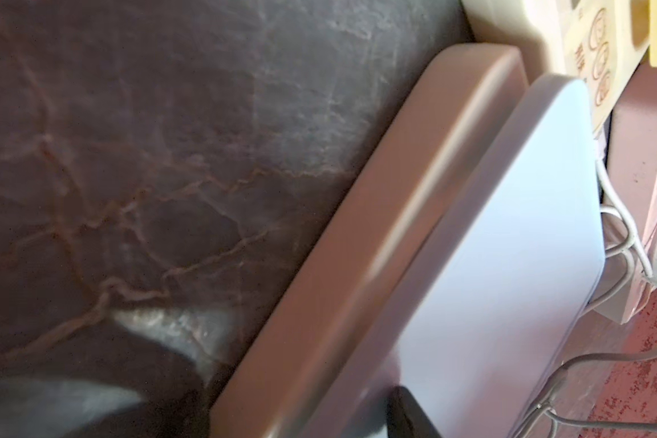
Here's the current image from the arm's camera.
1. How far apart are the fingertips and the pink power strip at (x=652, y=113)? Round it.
9 inches
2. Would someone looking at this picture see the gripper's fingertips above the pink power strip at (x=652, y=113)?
no
